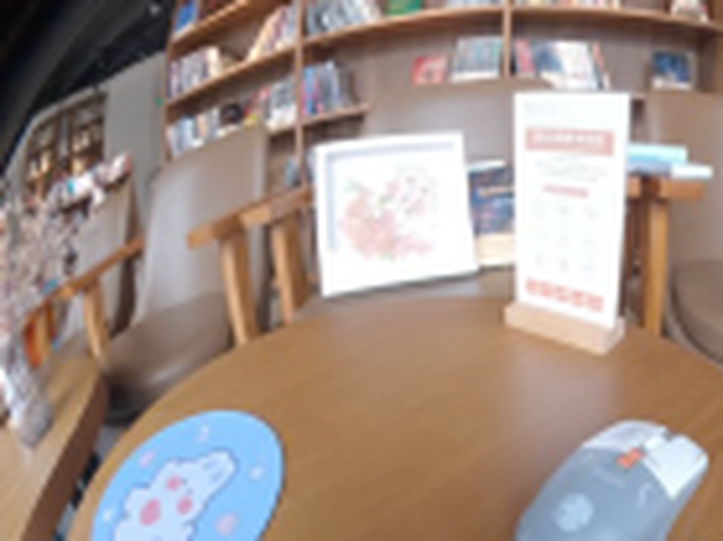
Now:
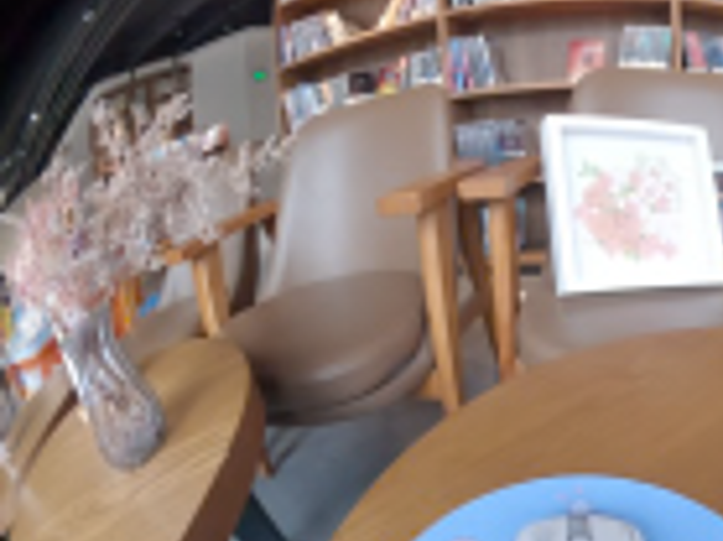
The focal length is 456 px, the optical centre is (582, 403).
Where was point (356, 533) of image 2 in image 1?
[114, 455]
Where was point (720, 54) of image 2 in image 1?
[548, 57]
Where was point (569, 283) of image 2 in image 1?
[331, 286]
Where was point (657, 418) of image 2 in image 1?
[279, 373]
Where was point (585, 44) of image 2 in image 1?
[427, 60]
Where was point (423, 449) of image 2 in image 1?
[155, 407]
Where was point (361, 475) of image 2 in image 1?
hidden
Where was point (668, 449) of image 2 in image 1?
[271, 392]
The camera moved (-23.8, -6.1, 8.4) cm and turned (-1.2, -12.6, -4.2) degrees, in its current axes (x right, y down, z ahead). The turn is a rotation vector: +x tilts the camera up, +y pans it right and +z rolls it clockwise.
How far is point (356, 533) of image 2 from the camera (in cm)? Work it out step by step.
Same point in image 1: (114, 455)
Lens distortion: too large to triangulate
Depth ≈ 22.8 cm
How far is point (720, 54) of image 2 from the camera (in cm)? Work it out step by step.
Same point in image 1: (548, 57)
Lens distortion: too large to triangulate
Depth ≈ 122.9 cm
